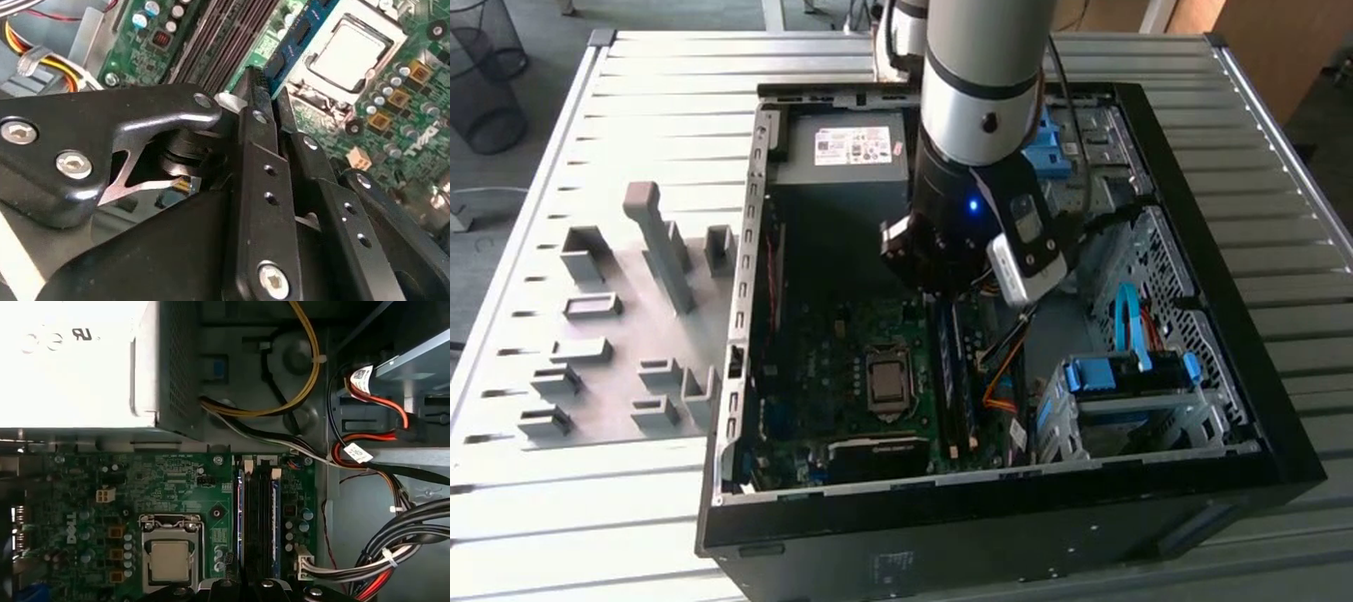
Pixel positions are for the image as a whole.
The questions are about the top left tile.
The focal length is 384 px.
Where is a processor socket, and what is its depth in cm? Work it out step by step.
Pixel: (350, 50)
Edges: (322, 93), (379, 10)
Apparent size = √((379 − 322)² + (93 − 10)²) = 101 px
Physical size ≈ 5.5 cm
Depth = focal length × physical size ÷ apparent size = 384 × 5.5 ÷ 101 = 20.9 cm
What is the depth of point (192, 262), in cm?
7.1
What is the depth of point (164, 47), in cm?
21.0
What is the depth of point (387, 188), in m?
0.27
